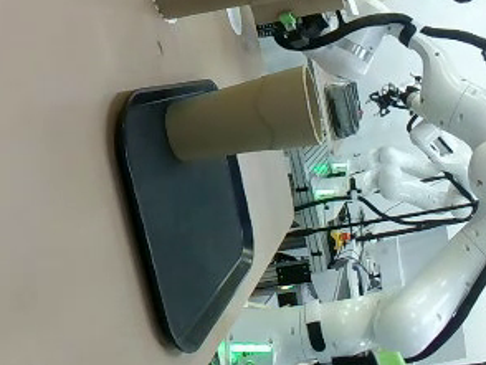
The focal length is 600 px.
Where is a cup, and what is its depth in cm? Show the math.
Pixel: (266, 113)
Edges: (236, 86), (252, 151)
Span in the image = √((252 - 236)² + (151 - 86)²) = 67 px
Actual span ≈ 7.0 cm
Depth = focal length × actual span / span in the image = 600 × 7.0 / 67 = 62.7 cm
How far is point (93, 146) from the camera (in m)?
0.49
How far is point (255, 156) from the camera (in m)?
1.04
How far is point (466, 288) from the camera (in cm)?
97.2
